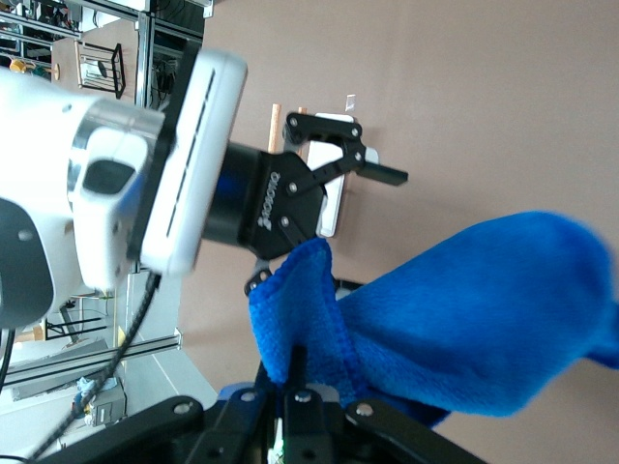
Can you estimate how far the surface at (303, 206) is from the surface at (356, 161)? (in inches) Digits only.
2.1
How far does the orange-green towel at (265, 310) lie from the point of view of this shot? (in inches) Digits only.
no orange-green towel in this image
